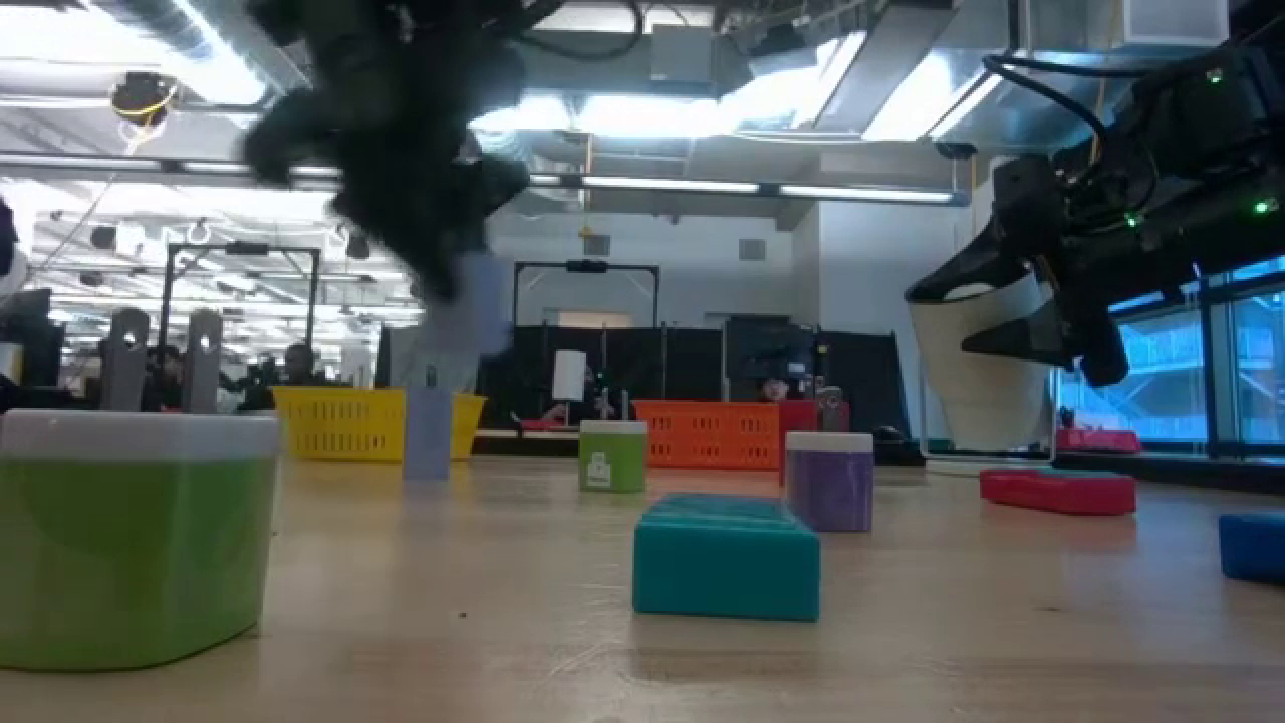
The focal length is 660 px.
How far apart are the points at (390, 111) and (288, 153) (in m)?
0.069
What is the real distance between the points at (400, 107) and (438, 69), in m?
0.029
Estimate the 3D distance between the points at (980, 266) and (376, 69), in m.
0.403
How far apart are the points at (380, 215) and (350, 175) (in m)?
0.025
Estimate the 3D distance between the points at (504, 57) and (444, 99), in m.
0.040
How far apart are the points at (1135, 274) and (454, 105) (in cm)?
43.5
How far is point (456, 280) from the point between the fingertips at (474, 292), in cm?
1.9
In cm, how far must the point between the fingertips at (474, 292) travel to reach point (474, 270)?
2.0
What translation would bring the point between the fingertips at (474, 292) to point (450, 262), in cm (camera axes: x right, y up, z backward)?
-0.8, 1.4, 2.0
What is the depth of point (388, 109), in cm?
35.1
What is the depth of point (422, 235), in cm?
35.3
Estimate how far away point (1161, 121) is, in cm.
41.3
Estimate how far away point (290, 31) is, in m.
0.400
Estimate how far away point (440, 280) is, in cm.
35.9
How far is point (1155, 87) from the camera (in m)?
0.412
